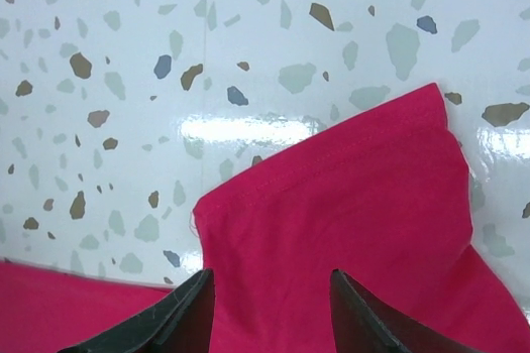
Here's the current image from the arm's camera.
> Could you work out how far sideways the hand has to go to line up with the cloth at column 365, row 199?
5.1 cm to the right
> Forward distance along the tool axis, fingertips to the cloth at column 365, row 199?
approx. 7.0 cm
